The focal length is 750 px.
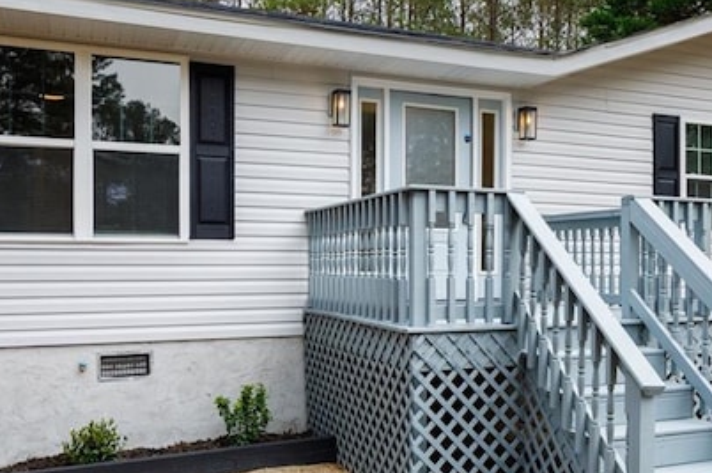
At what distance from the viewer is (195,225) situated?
568 cm

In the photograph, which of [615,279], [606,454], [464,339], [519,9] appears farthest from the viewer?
[519,9]

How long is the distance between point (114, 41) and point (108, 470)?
290 centimetres

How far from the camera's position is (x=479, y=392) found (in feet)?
14.0

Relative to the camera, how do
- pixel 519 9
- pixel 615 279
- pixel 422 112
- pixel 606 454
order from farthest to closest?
pixel 519 9 > pixel 422 112 > pixel 615 279 > pixel 606 454

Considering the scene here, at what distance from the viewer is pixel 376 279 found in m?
4.64

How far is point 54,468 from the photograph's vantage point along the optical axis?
201 inches

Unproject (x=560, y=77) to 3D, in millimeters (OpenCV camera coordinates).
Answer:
(1752, -1367, 6273)

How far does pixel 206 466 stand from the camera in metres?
5.20

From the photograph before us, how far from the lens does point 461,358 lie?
424 centimetres

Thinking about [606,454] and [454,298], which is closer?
[606,454]

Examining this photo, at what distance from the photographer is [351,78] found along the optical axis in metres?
6.12

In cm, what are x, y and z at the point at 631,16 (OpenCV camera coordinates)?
(525, -419, 1381)

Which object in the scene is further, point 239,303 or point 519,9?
point 519,9

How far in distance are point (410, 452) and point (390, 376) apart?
457 millimetres

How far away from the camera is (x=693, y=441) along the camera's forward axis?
155 inches

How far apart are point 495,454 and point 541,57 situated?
3343 mm

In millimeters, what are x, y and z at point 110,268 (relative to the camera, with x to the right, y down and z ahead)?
(-1718, 224, 5531)

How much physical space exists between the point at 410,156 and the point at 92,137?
2.44m

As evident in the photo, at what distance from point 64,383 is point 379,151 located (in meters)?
2.89

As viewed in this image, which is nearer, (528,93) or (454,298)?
(454,298)

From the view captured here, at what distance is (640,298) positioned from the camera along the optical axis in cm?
480

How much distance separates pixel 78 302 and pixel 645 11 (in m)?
12.3
